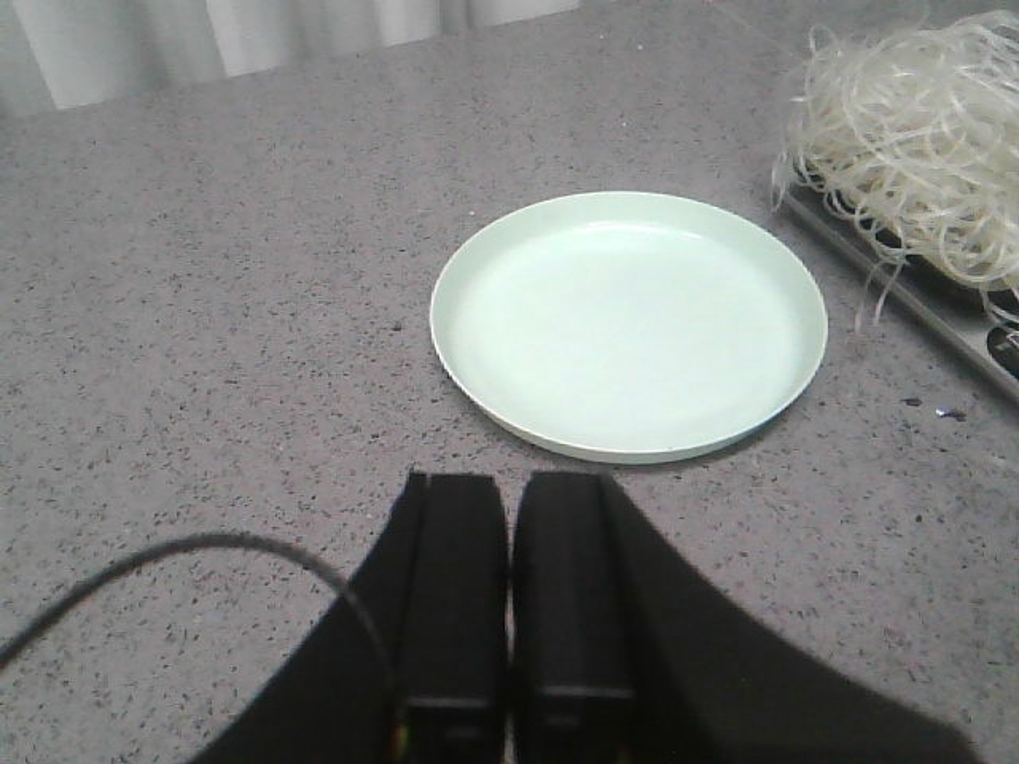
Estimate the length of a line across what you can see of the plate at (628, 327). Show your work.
Actual size ≈ 18.2 cm
Opposite edges: (432, 327), (825, 327)
Apparent size = 825 - 432 = 393 px
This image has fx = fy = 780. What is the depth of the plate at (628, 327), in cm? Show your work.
Depth = focal length × actual size / apparent size = 780 × 18.2 / 393 = 36.1 cm
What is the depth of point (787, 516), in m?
0.31
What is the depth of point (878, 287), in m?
0.40
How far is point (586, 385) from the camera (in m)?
0.36
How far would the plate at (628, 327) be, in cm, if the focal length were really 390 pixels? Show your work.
Depth = focal length × actual size / apparent size = 390 × 18.2 / 393 = 18.1 cm
